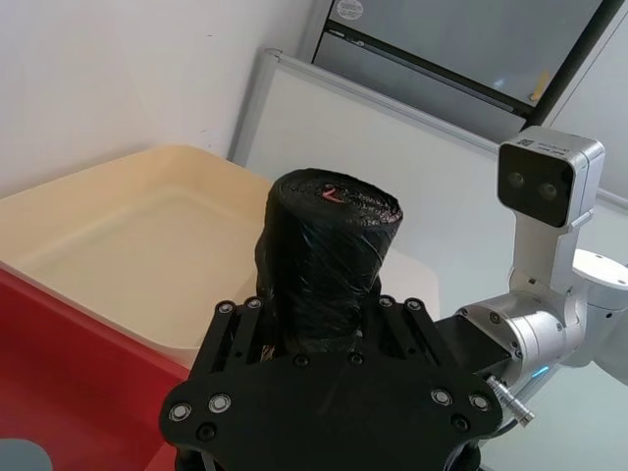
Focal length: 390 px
Question: The surface at <138, 73> and the surface at <459, 242>: how much farther off is the second one? Roughly is fine. Don't use digits.
Answer: thirteen inches

Question: Please tell me the depth of the surface at <560, 452> as seen from the camera. Roughly is fine. Don't use digits.
Answer: thirty-seven inches

Question: Tell me how much more distant the surface at <430, 151> is than the surface at <211, 68>. Roughly is fine. Don't use digits.
Answer: five inches

Question: What distance separates the surface at <455, 435> from the camera? Roughly is fine. Don't use digits.
Answer: four inches

